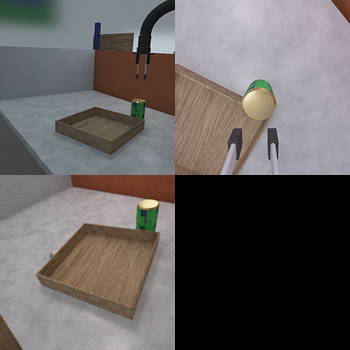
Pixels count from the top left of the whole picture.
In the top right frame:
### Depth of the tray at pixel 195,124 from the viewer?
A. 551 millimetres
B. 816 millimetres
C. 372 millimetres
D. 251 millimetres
C

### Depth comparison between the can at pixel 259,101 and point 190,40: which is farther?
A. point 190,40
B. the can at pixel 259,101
A

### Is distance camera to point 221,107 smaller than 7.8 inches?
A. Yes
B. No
B

